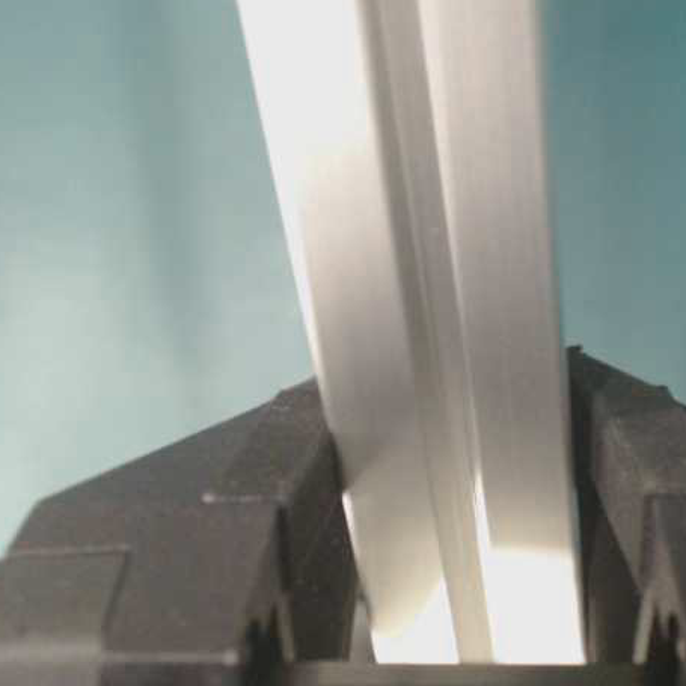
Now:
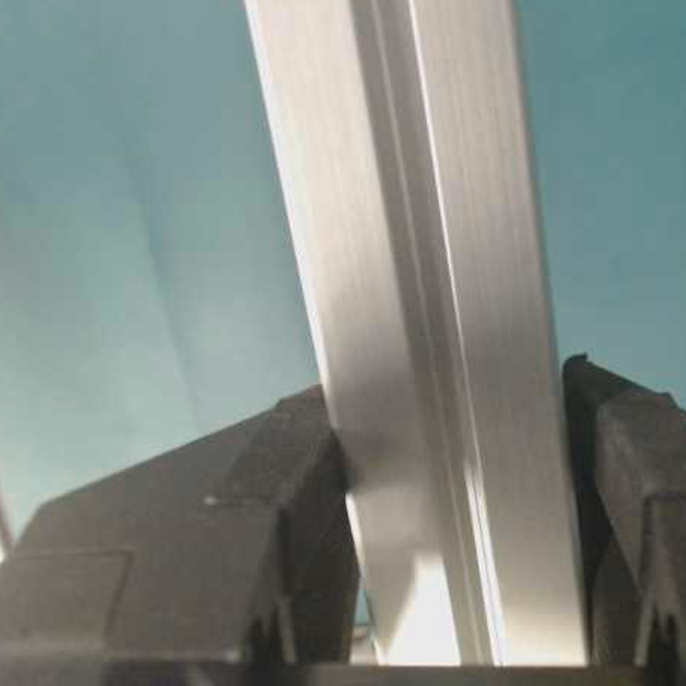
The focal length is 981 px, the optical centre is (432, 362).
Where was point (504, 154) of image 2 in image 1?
moved
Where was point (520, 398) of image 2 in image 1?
moved
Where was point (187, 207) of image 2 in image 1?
[7, 113]
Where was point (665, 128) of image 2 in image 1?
[685, 100]
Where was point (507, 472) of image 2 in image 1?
moved
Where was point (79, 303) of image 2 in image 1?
out of view
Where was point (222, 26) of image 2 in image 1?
out of view
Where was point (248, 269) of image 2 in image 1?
[90, 208]
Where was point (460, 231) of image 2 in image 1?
moved
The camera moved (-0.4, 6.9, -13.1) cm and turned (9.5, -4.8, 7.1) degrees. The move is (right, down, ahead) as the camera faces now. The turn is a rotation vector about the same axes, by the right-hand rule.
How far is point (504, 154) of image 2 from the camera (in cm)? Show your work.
In image 1: it moved, so can't triangulate
Estimated depth ≈ 11.3 cm
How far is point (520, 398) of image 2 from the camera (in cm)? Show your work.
In image 1: it moved, so can't triangulate
Estimated depth ≈ 12.2 cm
